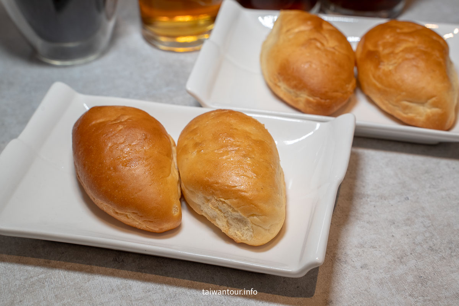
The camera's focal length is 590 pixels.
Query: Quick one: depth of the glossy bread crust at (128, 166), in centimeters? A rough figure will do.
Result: The glossy bread crust at (128, 166) sits about 35 cm away.
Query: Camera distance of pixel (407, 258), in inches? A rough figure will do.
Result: 14 in.
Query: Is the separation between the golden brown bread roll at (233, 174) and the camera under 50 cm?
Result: Yes
